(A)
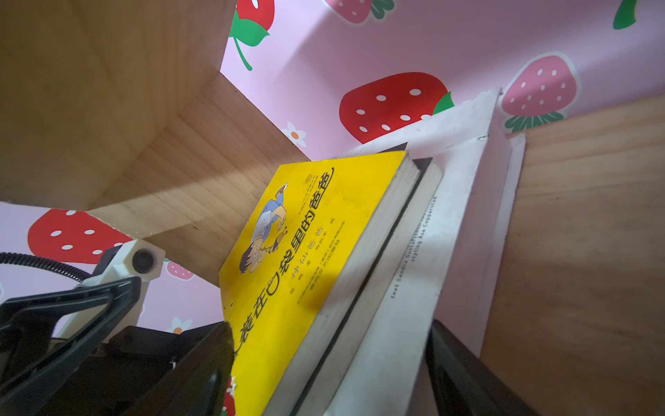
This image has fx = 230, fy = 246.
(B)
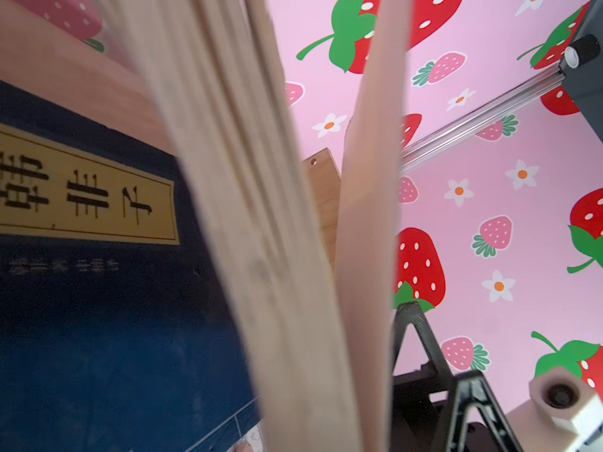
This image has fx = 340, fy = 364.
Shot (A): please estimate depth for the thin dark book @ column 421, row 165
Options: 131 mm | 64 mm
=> 131 mm
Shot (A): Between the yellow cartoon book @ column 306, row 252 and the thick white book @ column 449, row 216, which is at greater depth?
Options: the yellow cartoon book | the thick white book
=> the yellow cartoon book
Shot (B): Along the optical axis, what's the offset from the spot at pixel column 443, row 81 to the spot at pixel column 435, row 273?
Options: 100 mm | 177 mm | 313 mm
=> 177 mm
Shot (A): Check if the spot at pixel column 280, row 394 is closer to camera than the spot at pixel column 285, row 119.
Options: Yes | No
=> Yes
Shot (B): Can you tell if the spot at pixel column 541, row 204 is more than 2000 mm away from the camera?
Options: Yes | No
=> No
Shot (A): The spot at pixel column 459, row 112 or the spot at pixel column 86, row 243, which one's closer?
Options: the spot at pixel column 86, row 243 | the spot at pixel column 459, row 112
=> the spot at pixel column 459, row 112
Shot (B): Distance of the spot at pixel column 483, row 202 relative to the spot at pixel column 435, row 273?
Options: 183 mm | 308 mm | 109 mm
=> 183 mm
